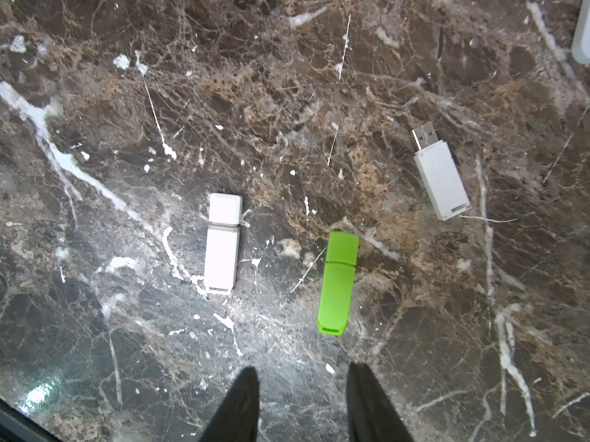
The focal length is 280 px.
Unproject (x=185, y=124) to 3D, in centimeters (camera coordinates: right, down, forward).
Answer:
(-6.6, -5.5, 17.5)

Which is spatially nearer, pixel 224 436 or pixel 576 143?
pixel 224 436

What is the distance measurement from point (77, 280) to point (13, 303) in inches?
1.81

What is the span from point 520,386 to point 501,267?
75mm

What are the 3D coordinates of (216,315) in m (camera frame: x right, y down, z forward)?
(-0.050, 0.057, 0.184)

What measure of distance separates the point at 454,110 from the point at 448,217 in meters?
0.061

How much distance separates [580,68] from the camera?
0.162m

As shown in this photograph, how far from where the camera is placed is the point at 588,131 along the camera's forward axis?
165mm

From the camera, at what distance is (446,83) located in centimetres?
16.6

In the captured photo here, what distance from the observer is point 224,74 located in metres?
0.171

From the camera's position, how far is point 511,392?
0.180 meters

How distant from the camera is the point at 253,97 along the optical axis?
0.563ft

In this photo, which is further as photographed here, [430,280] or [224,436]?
[430,280]

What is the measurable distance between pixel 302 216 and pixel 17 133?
7.16 inches

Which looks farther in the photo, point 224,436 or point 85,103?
point 85,103

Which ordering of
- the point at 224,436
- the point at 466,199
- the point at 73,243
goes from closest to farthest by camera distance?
the point at 224,436, the point at 466,199, the point at 73,243

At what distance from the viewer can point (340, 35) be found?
0.166 metres

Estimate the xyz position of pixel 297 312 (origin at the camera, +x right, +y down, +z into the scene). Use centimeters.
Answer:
(0.2, 5.5, 18.2)

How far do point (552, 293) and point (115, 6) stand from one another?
0.314m

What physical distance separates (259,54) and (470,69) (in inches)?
4.97

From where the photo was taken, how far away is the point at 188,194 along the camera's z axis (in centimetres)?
17.8

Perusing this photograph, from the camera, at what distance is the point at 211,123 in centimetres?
17.4

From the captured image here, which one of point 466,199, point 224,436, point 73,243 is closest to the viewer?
point 224,436
